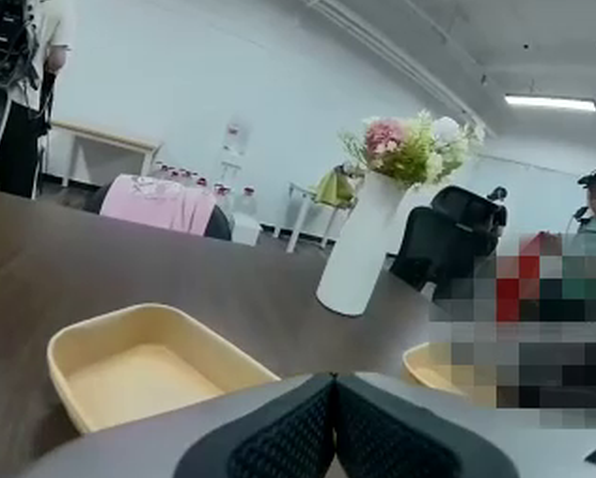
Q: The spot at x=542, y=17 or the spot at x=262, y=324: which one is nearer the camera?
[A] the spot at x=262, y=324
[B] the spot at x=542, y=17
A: [A]
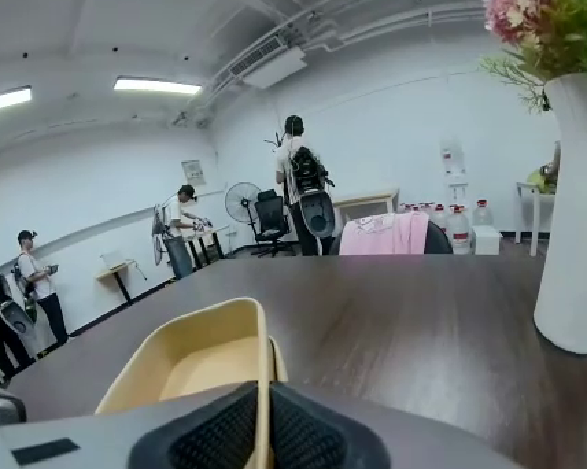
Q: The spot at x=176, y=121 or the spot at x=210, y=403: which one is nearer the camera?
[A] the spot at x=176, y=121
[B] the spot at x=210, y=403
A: [B]
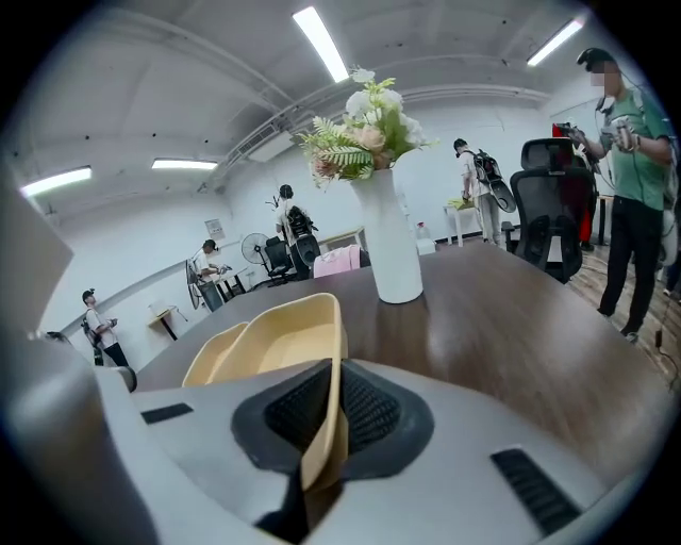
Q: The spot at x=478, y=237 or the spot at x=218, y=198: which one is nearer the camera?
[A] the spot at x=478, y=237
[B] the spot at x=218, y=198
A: [A]
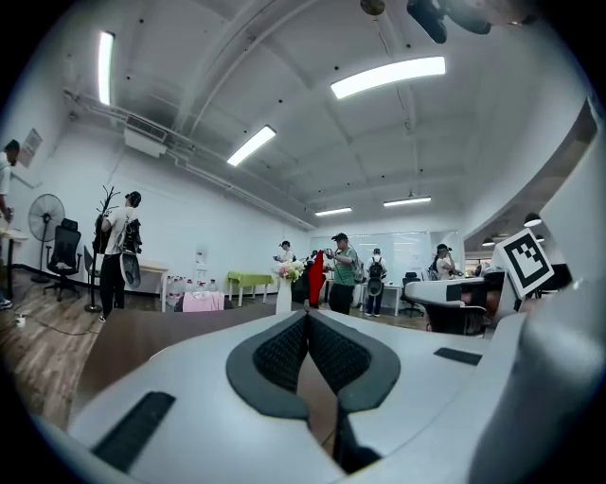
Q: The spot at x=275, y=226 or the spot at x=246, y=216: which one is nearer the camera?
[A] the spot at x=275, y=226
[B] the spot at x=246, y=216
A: [B]
